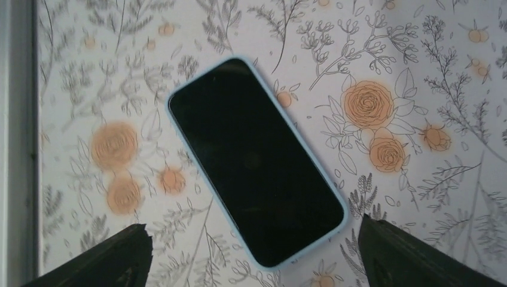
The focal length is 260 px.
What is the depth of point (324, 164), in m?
0.194
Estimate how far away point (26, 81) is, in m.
0.220
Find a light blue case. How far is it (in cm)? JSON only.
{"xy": [303, 251], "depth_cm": 17.8}
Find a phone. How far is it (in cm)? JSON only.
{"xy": [280, 200], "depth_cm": 18.2}
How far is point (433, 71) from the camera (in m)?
0.201
